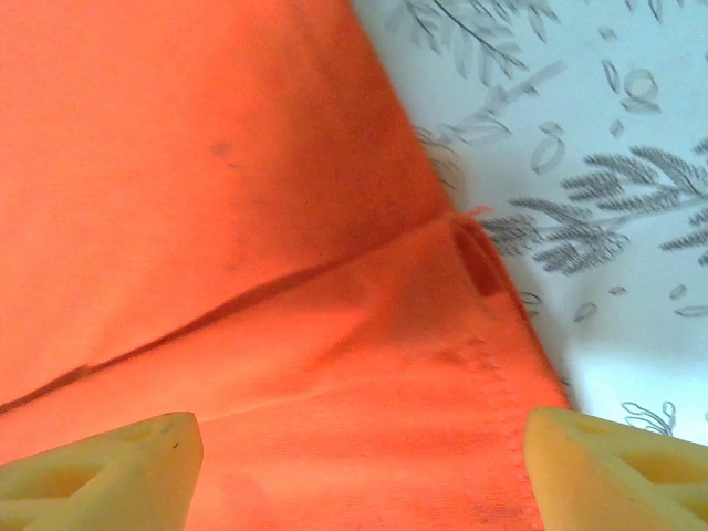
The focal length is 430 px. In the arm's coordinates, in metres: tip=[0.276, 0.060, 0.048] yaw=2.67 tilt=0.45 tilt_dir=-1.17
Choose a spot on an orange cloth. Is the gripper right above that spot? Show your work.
Orange cloth: pixel (239, 249)
Where the gripper would land: (401, 372)
Gap right in the image ≈ -0.053 m
Gap up in the image ≈ 0.034 m
Image right, in the arm's axes = (cos(yaw), sin(yaw)) = (cos(2.67), sin(2.67)) = (-0.891, 0.454)
Image up, in the arm's axes = (-sin(yaw), cos(yaw)) = (-0.454, -0.891)
Move = gap right × image right + gap up × image up = -0.053 × (-0.891, 0.454) + 0.034 × (-0.454, -0.891) = (0.032, -0.054) m
Target = tip + move = (0.276, 0.060) + (0.032, -0.054) = (0.308, 0.006) m
Length of the move = √(0.032² + (-0.054)²) = 0.063 m
Lined up (within 0.02 m)? 0.063 ≥ 0.02, so no
